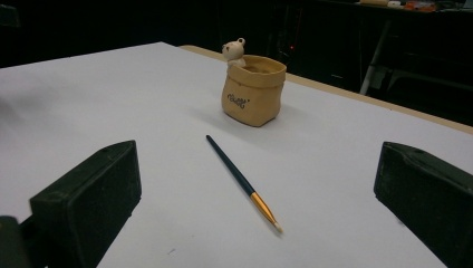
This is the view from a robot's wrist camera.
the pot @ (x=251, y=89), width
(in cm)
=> Something like 7.9 cm.
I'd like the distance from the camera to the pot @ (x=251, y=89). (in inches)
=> Around 12.0 in.
